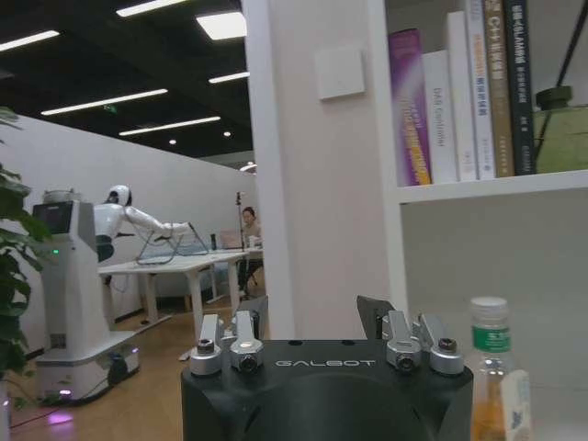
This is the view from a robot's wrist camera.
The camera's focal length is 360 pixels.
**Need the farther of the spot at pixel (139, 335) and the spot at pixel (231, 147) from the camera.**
the spot at pixel (231, 147)

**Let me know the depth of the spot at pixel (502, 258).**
approximately 0.60 m

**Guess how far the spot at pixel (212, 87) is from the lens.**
approximately 6.17 m

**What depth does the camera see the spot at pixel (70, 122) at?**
approximately 6.78 m

